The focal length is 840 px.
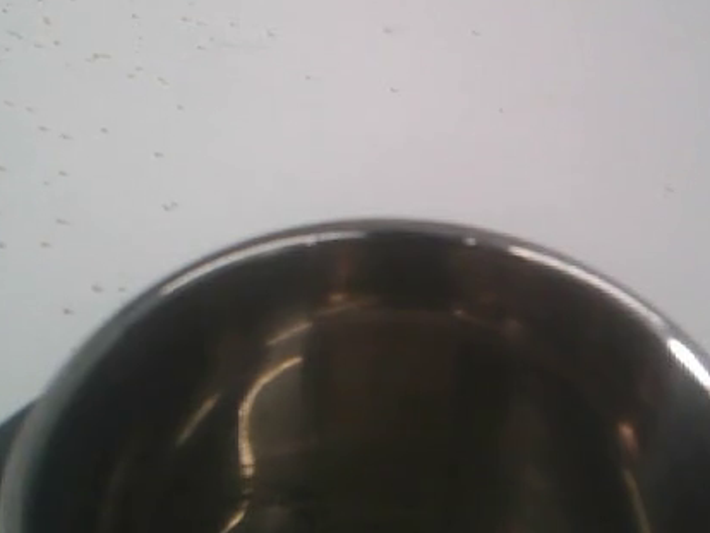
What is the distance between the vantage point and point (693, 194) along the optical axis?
0.243 m

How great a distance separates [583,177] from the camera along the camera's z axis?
248mm

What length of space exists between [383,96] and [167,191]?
8.3 cm

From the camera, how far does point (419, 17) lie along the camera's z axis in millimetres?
325

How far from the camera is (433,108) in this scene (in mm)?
276

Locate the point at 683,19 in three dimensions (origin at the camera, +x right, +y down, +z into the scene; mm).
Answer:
(131, -99, 330)

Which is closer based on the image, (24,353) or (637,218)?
(24,353)

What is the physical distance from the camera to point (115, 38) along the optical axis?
0.306 m

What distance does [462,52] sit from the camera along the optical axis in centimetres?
30.6

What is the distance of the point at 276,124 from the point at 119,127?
48mm

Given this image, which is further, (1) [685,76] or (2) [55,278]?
(1) [685,76]

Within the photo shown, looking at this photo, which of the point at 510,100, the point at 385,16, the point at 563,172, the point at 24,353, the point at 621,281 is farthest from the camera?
the point at 385,16

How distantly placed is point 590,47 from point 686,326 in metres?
0.145

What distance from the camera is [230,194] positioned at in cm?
23.9

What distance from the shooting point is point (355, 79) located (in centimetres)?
28.9

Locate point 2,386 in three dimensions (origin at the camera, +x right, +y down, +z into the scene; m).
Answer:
(-0.075, 0.025, 0.187)

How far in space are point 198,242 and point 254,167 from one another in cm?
3.7

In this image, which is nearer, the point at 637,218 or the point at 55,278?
the point at 55,278

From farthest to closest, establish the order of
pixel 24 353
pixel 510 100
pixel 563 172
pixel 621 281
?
pixel 510 100 > pixel 563 172 > pixel 621 281 > pixel 24 353

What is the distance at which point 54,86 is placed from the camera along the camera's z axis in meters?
0.281

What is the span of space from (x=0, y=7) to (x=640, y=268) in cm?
25.4

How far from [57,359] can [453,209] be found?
0.109m

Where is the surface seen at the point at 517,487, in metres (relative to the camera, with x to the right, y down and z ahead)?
(0.021, 0.029, 0.113)
